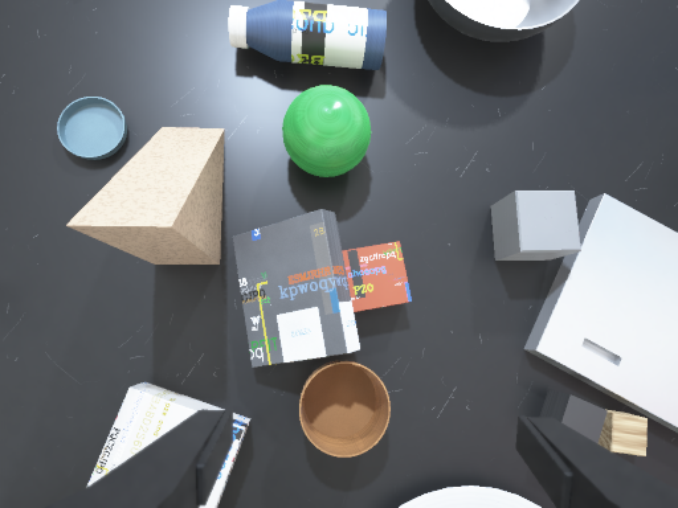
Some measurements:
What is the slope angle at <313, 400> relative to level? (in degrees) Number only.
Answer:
0
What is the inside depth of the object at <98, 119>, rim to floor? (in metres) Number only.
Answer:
0.008
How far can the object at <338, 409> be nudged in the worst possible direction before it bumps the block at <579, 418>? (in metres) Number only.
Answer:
0.125
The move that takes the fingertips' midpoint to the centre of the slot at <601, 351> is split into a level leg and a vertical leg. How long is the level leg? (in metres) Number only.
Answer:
0.210
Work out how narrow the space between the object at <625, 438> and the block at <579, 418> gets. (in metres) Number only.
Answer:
0.007
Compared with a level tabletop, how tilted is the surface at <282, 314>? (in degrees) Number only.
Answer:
32
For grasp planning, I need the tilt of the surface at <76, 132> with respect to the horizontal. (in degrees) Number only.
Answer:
0
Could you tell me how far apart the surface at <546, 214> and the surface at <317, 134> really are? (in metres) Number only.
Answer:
0.177
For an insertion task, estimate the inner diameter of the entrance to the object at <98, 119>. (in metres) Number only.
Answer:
0.048
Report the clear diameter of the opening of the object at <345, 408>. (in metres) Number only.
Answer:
0.059
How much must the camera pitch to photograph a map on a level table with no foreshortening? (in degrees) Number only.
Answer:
10
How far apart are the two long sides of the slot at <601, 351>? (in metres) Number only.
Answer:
0.007
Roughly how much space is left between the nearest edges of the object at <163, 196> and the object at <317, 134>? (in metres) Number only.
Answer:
0.049
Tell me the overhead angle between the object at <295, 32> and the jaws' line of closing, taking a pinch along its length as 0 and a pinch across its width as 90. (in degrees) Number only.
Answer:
2
